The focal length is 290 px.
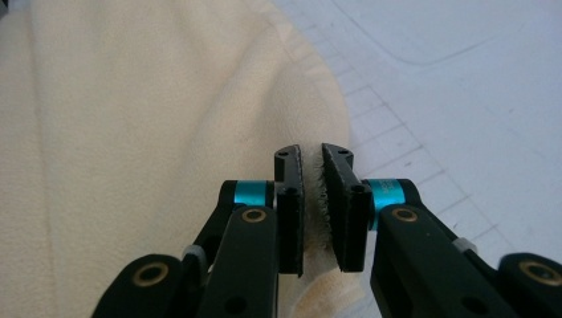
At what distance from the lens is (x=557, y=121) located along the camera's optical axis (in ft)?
0.616

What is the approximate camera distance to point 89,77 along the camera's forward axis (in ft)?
0.716

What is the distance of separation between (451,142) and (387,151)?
0.042 metres

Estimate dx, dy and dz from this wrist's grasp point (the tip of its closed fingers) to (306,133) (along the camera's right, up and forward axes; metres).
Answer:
(0.005, 0.020, 0.044)

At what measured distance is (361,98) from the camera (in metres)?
0.202

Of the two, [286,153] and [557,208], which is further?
[557,208]

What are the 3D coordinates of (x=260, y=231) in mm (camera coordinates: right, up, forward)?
(-5, -16, 65)

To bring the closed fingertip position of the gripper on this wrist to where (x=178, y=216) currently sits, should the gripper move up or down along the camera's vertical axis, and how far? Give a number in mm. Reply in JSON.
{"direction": "down", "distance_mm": 25}

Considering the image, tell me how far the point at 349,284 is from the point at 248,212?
74mm

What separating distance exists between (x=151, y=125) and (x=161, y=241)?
3.26 inches

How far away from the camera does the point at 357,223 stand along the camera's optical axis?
80 mm

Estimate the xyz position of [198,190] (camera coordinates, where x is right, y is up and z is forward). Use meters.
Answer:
(-0.046, -0.018, 0.162)

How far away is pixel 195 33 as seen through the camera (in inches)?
8.86

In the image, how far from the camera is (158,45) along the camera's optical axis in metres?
0.224

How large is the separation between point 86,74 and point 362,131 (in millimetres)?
210

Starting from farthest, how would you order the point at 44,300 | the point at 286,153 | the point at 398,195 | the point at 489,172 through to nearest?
the point at 489,172
the point at 44,300
the point at 286,153
the point at 398,195

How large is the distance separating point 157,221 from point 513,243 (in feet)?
0.625

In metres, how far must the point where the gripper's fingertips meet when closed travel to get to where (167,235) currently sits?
0.083

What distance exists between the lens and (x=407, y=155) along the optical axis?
0.582ft

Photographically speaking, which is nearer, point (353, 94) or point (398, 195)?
point (398, 195)

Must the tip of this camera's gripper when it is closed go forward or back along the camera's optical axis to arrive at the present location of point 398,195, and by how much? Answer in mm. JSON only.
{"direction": "back", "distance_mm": 31}

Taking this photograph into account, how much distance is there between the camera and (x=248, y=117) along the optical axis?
0.176m

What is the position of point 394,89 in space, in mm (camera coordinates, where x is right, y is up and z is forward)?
(81, 49, 205)

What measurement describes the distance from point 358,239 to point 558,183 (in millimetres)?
164

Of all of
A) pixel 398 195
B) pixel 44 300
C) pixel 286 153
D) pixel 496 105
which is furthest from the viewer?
pixel 496 105

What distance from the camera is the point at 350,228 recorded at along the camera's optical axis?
3.16 inches
